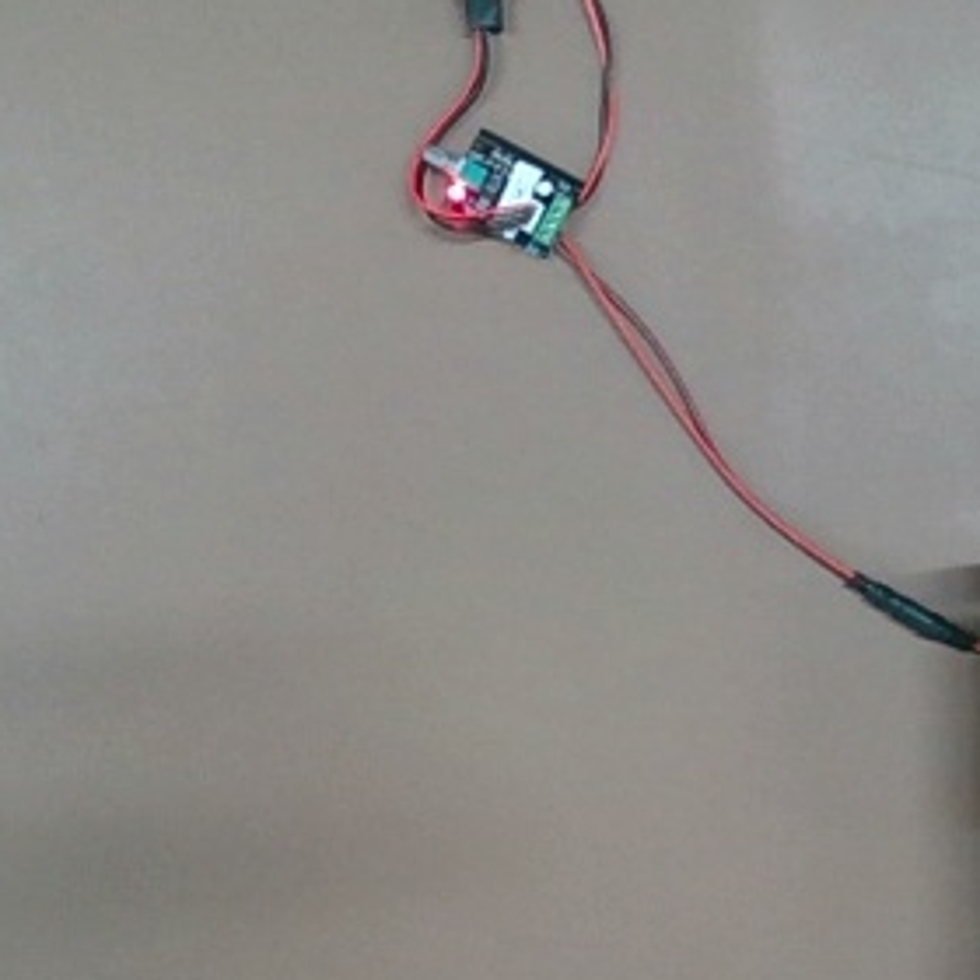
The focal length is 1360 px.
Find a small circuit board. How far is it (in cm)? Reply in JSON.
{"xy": [523, 194], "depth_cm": 55.5}
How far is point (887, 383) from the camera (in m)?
0.570
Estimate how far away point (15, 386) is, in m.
0.590
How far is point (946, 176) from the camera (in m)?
0.554
